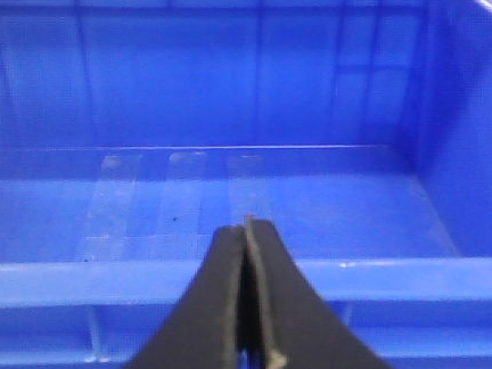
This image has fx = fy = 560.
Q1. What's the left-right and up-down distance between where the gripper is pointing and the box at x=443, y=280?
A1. 5.4 cm right, 2.4 cm down

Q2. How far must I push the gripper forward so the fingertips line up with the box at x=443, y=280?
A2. About 2.7 cm

